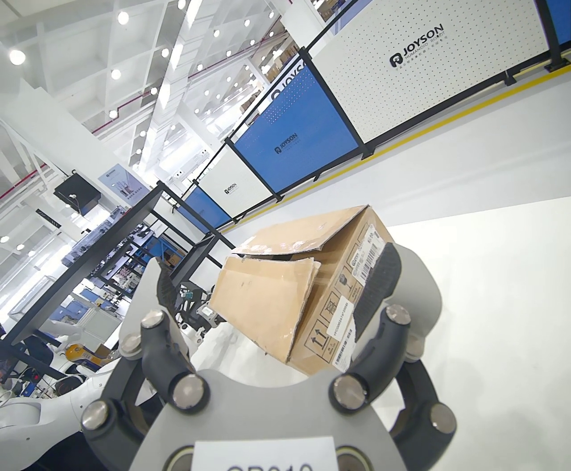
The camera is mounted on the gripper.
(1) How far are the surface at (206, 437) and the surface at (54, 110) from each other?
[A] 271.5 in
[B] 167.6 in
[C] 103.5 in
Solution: [B]
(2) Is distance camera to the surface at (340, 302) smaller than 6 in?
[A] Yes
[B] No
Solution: [B]
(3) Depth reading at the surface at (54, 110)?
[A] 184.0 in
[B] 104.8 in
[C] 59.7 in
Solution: [B]
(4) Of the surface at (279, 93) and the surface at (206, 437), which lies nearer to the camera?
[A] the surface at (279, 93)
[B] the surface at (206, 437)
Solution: [B]
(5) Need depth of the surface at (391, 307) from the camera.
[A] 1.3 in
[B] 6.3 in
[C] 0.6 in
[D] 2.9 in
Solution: [D]
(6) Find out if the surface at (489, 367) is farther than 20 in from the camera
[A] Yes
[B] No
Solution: [B]
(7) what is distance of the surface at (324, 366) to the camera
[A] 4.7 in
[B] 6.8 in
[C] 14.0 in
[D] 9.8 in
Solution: [D]
